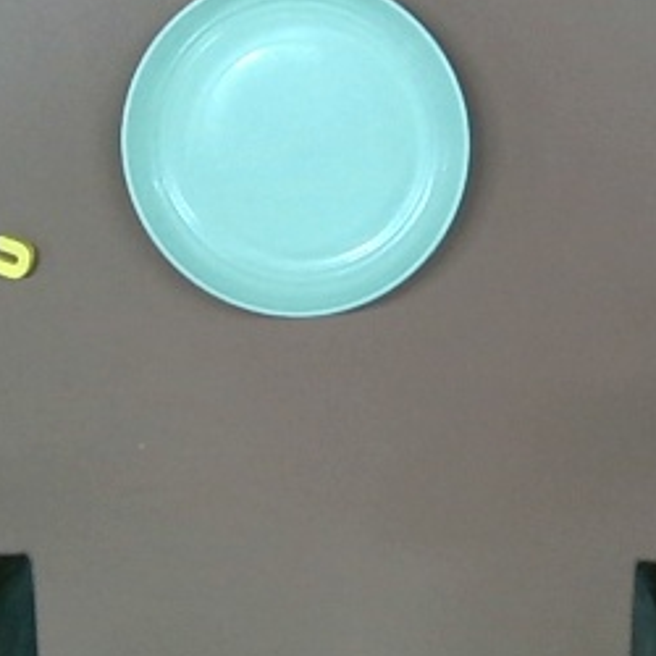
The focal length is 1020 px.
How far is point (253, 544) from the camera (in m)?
0.644
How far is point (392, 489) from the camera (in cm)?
63.7
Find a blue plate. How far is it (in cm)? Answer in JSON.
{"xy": [295, 116], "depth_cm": 59.5}
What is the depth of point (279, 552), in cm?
64.5
